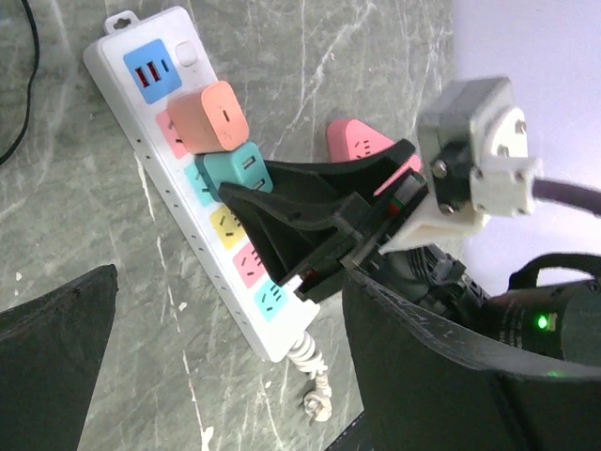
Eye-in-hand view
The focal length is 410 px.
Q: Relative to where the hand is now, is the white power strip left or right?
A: left
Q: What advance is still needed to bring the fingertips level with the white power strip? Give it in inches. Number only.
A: 7.0
